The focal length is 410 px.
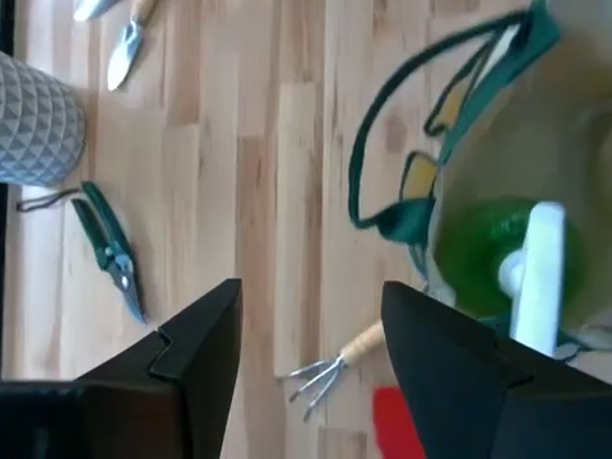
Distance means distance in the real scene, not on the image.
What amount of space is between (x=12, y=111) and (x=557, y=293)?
455 millimetres

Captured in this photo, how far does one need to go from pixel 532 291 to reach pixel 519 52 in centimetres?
11.8

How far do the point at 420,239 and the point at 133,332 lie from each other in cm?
34.1

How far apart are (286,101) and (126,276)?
0.246 metres

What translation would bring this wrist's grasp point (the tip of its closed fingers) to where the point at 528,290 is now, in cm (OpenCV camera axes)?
(9.6, 0.7, 8.0)

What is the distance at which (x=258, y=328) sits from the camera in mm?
394

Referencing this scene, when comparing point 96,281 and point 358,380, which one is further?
point 96,281

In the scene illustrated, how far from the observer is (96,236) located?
43.9 cm

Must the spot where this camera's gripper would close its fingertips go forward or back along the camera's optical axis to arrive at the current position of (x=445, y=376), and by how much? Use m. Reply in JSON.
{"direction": "back", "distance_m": 0.034}

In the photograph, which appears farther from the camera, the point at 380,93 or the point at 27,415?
the point at 380,93

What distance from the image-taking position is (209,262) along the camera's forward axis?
0.412 m

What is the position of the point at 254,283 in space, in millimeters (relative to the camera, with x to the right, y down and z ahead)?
(-51, 53, 398)

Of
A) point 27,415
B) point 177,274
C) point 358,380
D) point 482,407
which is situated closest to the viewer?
point 27,415

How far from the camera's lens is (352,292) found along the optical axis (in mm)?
373

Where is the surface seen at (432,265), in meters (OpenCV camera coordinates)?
(0.068, 0.020, 0.228)

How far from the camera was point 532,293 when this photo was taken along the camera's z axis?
18.8 centimetres

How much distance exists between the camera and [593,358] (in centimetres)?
32.3

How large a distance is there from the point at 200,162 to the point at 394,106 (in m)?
0.199

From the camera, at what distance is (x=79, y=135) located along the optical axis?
457mm

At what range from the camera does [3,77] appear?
0.367 meters

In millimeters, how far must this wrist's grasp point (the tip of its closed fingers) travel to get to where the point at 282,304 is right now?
285

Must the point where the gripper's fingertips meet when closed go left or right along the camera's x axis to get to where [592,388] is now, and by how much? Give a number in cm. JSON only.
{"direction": "right", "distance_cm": 3.8}

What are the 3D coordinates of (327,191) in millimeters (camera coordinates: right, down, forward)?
(19, -35, 386)

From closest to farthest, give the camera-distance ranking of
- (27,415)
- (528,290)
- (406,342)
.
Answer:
1. (27,415)
2. (406,342)
3. (528,290)

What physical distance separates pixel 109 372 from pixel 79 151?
1.572 feet

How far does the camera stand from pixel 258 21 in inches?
16.53
